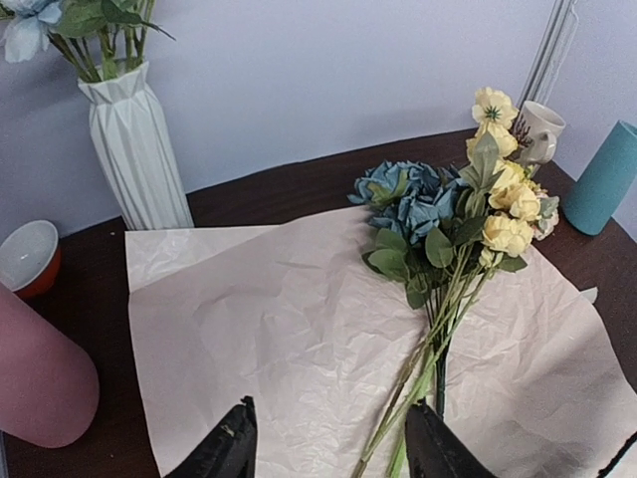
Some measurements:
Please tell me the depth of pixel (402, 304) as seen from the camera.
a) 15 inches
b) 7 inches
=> a
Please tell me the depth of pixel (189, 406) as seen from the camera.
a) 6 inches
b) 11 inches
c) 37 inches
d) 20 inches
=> b
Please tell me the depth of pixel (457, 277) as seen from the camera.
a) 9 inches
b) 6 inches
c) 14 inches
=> c
